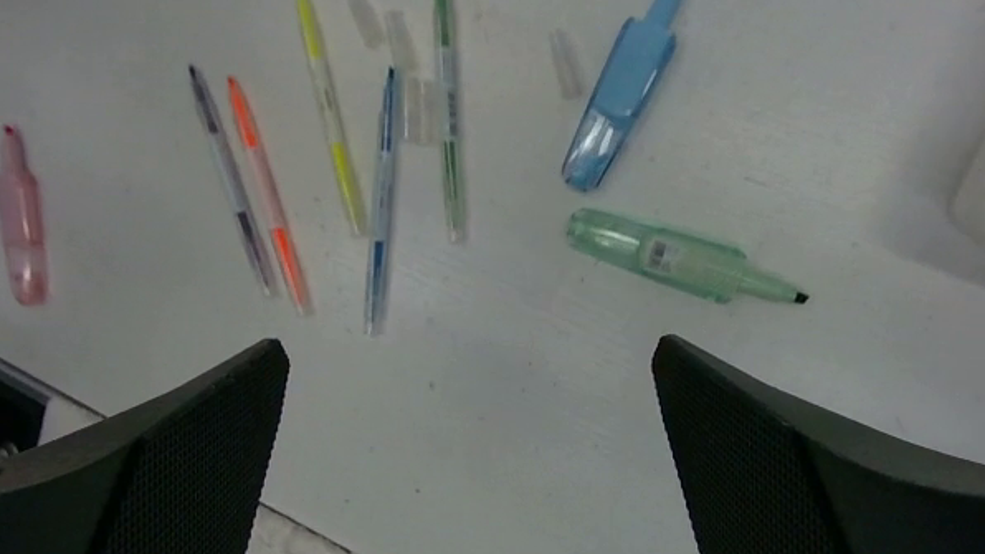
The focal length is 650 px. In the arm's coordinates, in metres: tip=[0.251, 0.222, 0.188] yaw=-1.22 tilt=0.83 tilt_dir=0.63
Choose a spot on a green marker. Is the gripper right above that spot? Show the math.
Green marker: pixel (714, 272)
Spot straight below the gripper: (582, 262)
Error right in the picture ≈ 0.062 m
Error up in the picture ≈ -0.001 m
Picture right, in the arm's axes = (cos(yaw), sin(yaw)) = (cos(-1.22), sin(-1.22)) = (0.344, -0.939)
Picture up, in the arm's axes = (-sin(yaw), cos(yaw)) = (0.939, 0.344)
Move = error right * picture right + error up * picture up = 0.062 * (0.344, -0.939) + (-0.001) * (0.939, 0.344) = (0.020, -0.059) m
Target = tip + move = (0.251, 0.222) + (0.020, -0.059) = (0.271, 0.163) m
Length of the move = sqrt(0.020^2 + (-0.059)^2) = 0.062 m
Lined up (within 0.02 m)? 0.062 >= 0.02, so no
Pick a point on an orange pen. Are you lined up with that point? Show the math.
Orange pen: pixel (243, 116)
Spot straight below the gripper: (582, 262)
Error right in the picture ≈ -0.194 m
Error up in the picture ≈ 0.079 m
Picture right, in the arm's axes = (cos(yaw), sin(yaw)) = (cos(-1.22), sin(-1.22)) = (0.344, -0.939)
Picture up, in the arm's axes = (-sin(yaw), cos(yaw)) = (0.939, 0.344)
Move = error right * picture right + error up * picture up = -0.194 * (0.344, -0.939) + 0.079 * (0.939, 0.344) = (0.007, 0.209) m
Target = tip + move = (0.251, 0.222) + (0.007, 0.209) = (0.258, 0.431) m
Length of the move = sqrt(0.007^2 + 0.209^2) = 0.209 m
Lined up (within 0.02 m)? 0.209 >= 0.02, so no
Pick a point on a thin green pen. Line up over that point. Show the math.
Thin green pen: pixel (442, 0)
Spot straight below the gripper: (582, 262)
Error right in the picture ≈ -0.074 m
Error up in the picture ≈ 0.135 m
Picture right, in the arm's axes = (cos(yaw), sin(yaw)) = (cos(-1.22), sin(-1.22)) = (0.344, -0.939)
Picture up, in the arm's axes = (-sin(yaw), cos(yaw)) = (0.939, 0.344)
Move = error right * picture right + error up * picture up = -0.074 * (0.344, -0.939) + 0.135 * (0.939, 0.344) = (0.101, 0.116) m
Target = tip + move = (0.251, 0.222) + (0.101, 0.116) = (0.352, 0.338) m
Length of the move = sqrt(0.101^2 + 0.116^2) = 0.154 m
Lined up to begin with (within 0.02 m)? 0.154 >= 0.02, so no
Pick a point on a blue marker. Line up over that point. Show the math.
Blue marker: pixel (645, 45)
Spot straight below the gripper: (582, 262)
Error right in the picture ≈ 0.029 m
Error up in the picture ≈ 0.103 m
Picture right, in the arm's axes = (cos(yaw), sin(yaw)) = (cos(-1.22), sin(-1.22)) = (0.344, -0.939)
Picture up, in the arm's axes = (-sin(yaw), cos(yaw)) = (0.939, 0.344)
Move = error right * picture right + error up * picture up = 0.029 * (0.344, -0.939) + 0.103 * (0.939, 0.344) = (0.107, 0.008) m
Target = tip + move = (0.251, 0.222) + (0.107, 0.008) = (0.358, 0.230) m
Length of the move = sqrt(0.107^2 + 0.008^2) = 0.107 m
Lined up to begin with (within 0.02 m)? 0.107 >= 0.02, so no
